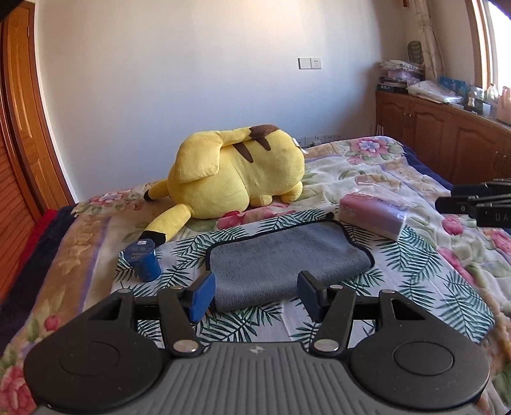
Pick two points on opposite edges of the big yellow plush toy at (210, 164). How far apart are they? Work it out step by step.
True span ≈ 22.6 cm
Edge pixels: (200, 132), (226, 213)
Apparent span = √((226 - 200)² + (213 - 132)²) = 85 px
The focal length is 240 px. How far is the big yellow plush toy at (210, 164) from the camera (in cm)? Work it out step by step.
Distance from the camera = focal length · true span / apparent span = 240 · 22.6 / 85 = 63.8 cm
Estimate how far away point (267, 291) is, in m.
0.369
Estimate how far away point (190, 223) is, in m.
0.605
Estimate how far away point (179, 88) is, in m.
1.297
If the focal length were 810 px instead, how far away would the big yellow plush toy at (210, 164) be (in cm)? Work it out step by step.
Distance from the camera = focal length · true span / apparent span = 810 · 22.6 / 85 = 215.4 cm
